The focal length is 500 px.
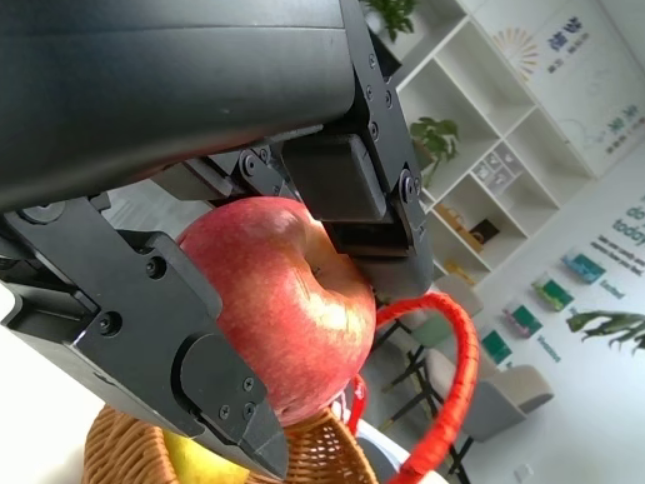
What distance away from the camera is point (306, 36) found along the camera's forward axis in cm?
8.8

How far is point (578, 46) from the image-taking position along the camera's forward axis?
3299 millimetres

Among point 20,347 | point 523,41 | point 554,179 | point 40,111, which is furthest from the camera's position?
point 554,179

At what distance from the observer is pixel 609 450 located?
2438mm

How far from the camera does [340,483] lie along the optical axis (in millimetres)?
350

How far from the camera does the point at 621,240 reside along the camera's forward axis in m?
3.147

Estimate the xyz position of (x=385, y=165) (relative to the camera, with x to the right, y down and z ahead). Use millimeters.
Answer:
(16, -20, 127)

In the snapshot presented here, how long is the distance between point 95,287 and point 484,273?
13.448 feet

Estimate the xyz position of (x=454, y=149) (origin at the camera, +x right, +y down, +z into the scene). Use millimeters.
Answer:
(1029, -722, 3810)

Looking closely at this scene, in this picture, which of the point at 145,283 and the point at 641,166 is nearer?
the point at 145,283

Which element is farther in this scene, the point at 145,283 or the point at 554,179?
the point at 554,179

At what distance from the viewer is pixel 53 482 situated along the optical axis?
0.270 meters

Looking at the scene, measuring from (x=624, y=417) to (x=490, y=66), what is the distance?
7.956 ft

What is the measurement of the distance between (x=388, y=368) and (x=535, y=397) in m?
1.035

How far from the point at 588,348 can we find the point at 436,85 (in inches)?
82.60

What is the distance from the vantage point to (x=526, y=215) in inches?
156.54

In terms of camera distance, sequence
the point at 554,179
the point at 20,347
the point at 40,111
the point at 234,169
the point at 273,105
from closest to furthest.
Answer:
the point at 40,111, the point at 273,105, the point at 234,169, the point at 20,347, the point at 554,179

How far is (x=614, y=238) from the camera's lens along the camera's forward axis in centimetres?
320.5

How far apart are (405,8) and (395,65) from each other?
0.378 m

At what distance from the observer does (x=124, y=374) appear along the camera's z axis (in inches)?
3.48

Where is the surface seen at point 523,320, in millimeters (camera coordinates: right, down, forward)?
(1401, 550, 3376)

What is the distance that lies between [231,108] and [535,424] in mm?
3236

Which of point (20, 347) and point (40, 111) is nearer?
point (40, 111)
